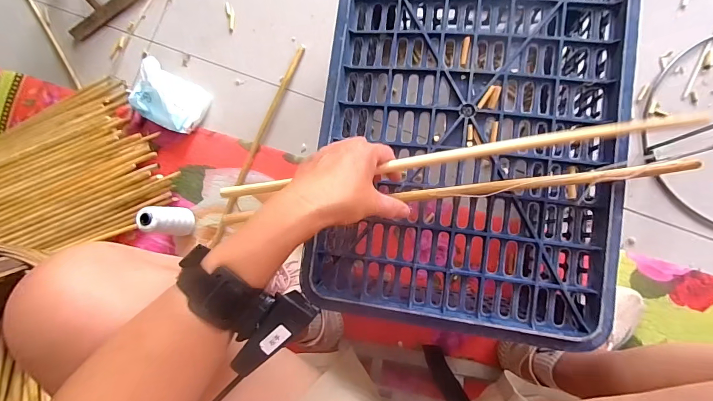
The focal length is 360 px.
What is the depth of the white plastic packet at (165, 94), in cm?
74.8
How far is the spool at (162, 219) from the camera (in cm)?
69.7
